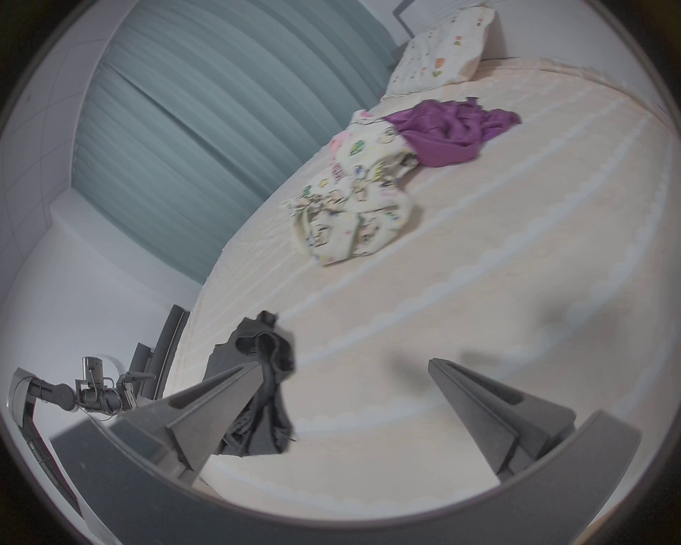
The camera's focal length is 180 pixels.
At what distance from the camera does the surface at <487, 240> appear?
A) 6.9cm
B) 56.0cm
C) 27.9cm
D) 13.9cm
D) 13.9cm
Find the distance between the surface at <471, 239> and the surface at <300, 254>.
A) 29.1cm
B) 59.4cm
A) 29.1cm
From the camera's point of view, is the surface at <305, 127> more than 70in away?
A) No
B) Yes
A) No
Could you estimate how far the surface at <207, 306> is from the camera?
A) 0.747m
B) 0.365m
A) 0.747m
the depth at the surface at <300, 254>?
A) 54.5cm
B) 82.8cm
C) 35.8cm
C) 35.8cm
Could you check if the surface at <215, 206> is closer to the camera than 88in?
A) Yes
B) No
A) Yes
